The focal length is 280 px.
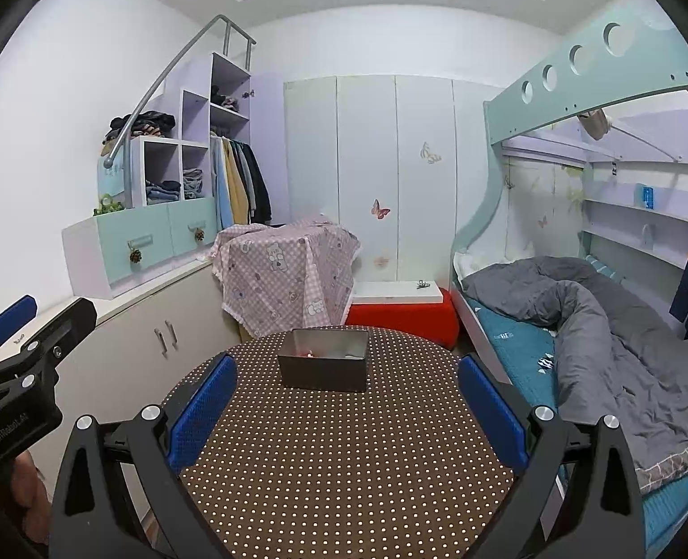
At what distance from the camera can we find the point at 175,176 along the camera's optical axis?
40.57 inches

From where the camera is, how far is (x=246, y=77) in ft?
4.800

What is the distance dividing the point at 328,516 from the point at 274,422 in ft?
0.571

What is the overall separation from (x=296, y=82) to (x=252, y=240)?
1238mm

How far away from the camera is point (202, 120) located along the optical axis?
116.2 centimetres

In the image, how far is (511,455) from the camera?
58 mm

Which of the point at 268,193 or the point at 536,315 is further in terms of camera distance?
the point at 268,193

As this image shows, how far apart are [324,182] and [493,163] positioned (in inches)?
45.33

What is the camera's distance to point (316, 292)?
116.0cm

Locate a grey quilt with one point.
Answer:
(593, 309)

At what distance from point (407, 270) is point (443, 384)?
1.496 meters

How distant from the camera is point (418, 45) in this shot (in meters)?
1.364

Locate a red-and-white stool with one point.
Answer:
(401, 309)

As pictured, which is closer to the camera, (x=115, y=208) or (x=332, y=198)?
(x=115, y=208)

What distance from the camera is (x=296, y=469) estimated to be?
277mm

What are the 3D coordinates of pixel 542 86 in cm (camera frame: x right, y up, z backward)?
(83.9, 82.1, -71.9)

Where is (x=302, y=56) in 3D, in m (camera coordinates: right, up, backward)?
(-0.299, 1.598, -1.487)

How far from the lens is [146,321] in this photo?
76.2 centimetres

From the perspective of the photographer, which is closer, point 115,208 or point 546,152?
point 115,208
